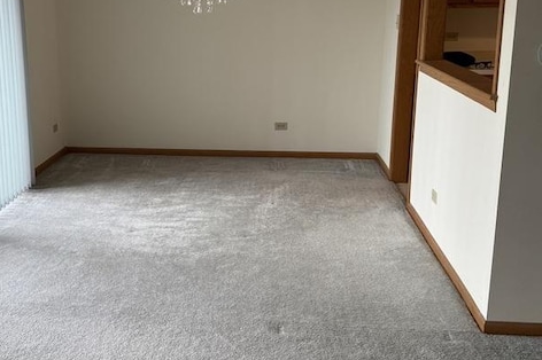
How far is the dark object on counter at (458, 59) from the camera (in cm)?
531.1
